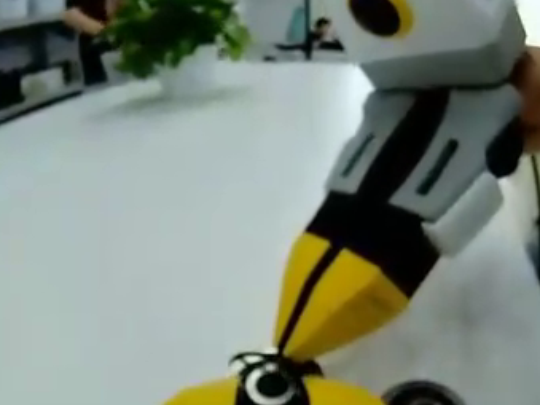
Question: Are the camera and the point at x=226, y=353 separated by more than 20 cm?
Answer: No

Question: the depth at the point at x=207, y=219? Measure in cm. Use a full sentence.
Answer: Along the camera's viewing axis, the point at x=207, y=219 is 27.2 cm out.

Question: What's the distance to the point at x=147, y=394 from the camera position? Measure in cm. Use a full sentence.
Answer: Along the camera's viewing axis, the point at x=147, y=394 is 13.1 cm out.

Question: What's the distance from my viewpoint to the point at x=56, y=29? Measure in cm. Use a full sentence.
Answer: The estimated depth of the point at x=56, y=29 from the camera is 212.0 cm.

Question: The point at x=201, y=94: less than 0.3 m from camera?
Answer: No

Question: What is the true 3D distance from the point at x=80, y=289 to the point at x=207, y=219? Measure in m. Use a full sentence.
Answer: From the point at x=80, y=289 to the point at x=207, y=219 it is 0.116 m.

